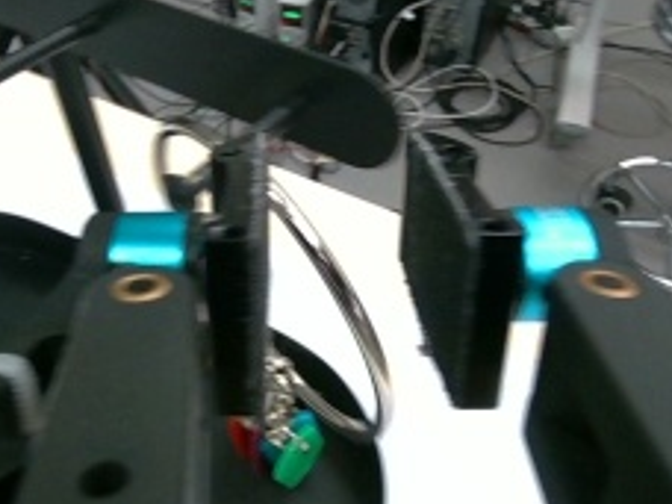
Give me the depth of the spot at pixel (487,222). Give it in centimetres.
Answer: I'd estimate 8.7 cm.
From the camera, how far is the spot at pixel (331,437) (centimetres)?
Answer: Estimated at 27.6 cm.
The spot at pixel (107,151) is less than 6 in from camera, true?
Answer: No.
